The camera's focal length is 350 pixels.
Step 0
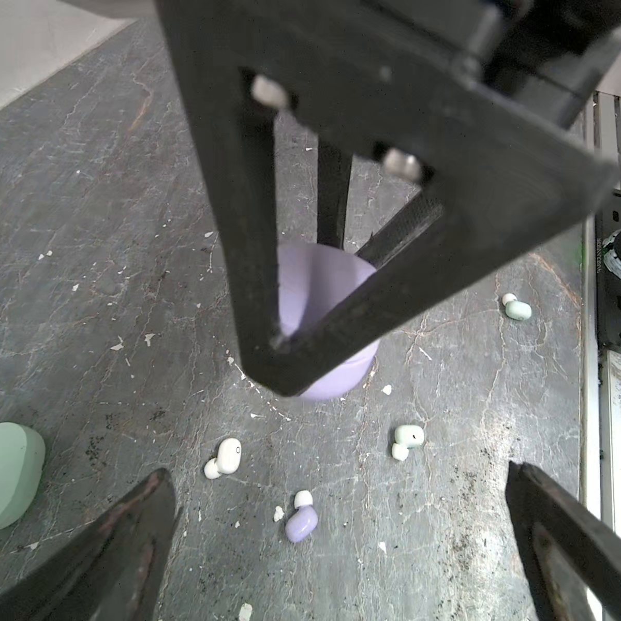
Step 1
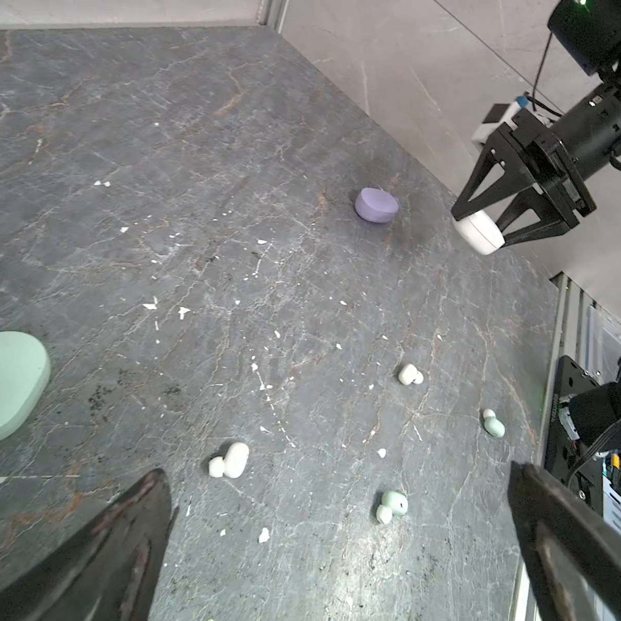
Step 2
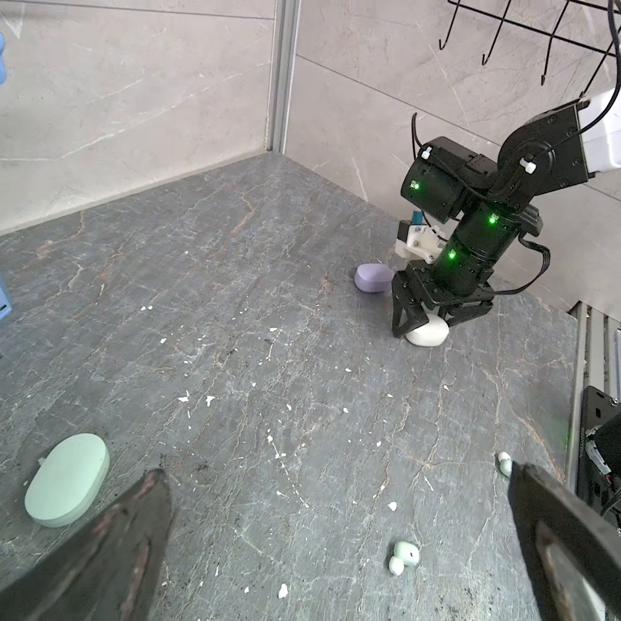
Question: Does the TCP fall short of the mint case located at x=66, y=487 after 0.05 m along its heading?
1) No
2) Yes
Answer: 2

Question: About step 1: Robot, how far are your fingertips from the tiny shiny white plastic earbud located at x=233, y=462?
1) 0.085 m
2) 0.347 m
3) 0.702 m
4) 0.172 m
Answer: 4

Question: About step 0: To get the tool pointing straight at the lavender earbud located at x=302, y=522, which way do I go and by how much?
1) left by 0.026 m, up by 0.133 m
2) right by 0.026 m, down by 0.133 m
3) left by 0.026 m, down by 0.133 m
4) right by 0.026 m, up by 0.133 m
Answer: 3

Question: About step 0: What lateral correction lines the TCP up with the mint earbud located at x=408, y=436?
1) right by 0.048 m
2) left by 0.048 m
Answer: 1

